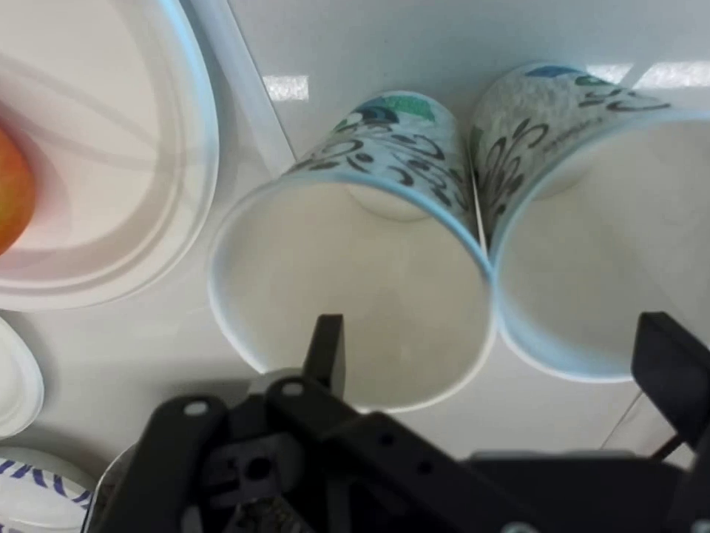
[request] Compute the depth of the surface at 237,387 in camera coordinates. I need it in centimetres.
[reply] Roughly 34.8 centimeters from the viewpoint.
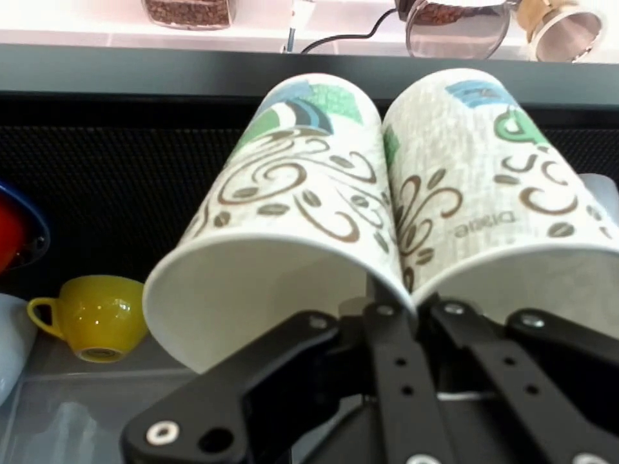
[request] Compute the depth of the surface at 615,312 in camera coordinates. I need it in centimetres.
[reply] Roughly 15.5 centimeters from the viewpoint.
